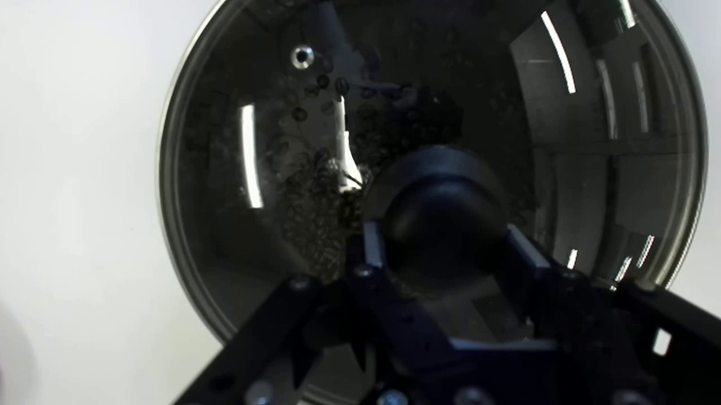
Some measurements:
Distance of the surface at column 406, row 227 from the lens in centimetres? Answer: ~15.2 centimetres
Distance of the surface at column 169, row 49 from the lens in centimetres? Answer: ~28.1 centimetres
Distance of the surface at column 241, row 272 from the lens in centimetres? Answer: ~23.1 centimetres
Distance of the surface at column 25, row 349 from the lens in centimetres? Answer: ~34.9 centimetres
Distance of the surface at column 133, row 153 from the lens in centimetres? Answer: ~30.1 centimetres
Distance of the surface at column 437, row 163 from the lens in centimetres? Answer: ~16.1 centimetres
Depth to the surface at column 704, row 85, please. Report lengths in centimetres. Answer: ~28.2 centimetres
